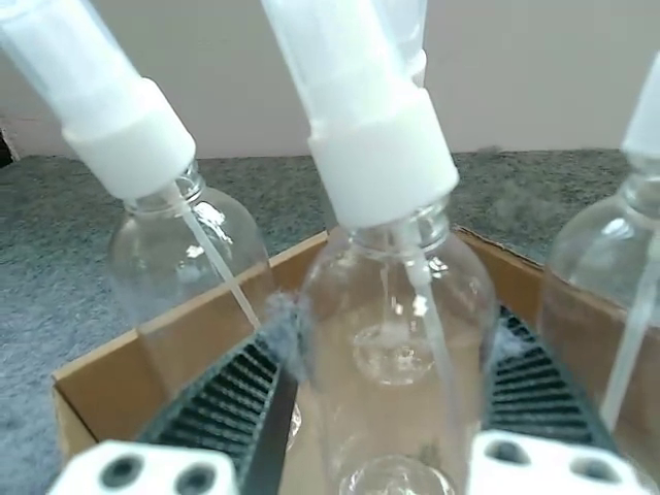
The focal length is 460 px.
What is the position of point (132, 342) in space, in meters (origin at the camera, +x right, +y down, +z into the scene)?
(-0.069, 0.034, 0.163)

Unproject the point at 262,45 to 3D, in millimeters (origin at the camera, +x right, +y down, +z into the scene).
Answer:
(-47, -140, 328)

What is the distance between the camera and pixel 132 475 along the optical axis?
7.4 centimetres

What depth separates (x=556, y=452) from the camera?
0.071 metres

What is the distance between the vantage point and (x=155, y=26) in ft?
1.112

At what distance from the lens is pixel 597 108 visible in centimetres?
29.7

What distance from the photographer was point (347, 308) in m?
0.098

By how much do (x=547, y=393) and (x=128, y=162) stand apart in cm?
9.8

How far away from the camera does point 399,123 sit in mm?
80

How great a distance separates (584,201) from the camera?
0.251 meters

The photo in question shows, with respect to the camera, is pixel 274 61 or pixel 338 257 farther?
pixel 274 61

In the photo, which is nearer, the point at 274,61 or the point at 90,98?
the point at 90,98

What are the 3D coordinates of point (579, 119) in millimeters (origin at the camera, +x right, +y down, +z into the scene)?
(162, -82, 303)

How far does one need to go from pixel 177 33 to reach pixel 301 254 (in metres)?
0.239

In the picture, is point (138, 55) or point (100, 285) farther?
point (138, 55)

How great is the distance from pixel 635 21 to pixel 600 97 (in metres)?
0.046

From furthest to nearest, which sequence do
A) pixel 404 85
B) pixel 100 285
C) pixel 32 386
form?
pixel 100 285
pixel 32 386
pixel 404 85

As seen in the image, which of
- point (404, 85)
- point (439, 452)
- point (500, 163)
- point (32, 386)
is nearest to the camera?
point (404, 85)

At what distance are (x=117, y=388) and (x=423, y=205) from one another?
0.136m

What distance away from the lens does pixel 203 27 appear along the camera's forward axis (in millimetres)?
331

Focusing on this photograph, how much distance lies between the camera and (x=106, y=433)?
0.168 m

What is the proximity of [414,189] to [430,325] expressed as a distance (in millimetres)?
30

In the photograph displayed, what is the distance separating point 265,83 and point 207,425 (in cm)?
30.0
